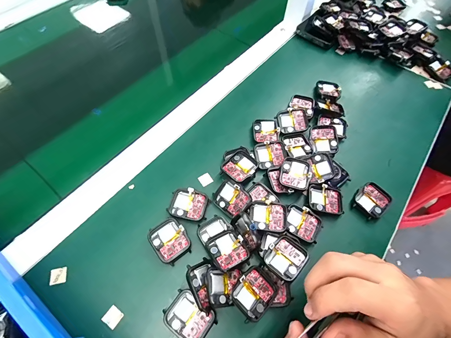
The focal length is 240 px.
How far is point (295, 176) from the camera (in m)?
0.303
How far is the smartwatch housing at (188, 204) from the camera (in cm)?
29.3
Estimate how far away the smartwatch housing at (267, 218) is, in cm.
28.2
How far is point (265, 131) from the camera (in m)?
0.348
